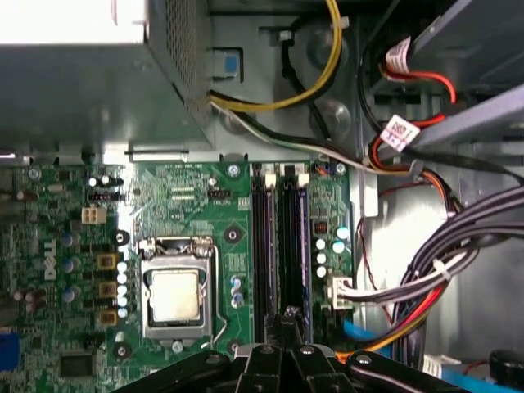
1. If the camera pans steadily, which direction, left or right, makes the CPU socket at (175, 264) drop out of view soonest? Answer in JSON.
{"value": "right"}
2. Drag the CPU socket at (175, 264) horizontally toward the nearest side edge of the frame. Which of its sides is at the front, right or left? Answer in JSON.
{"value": "left"}
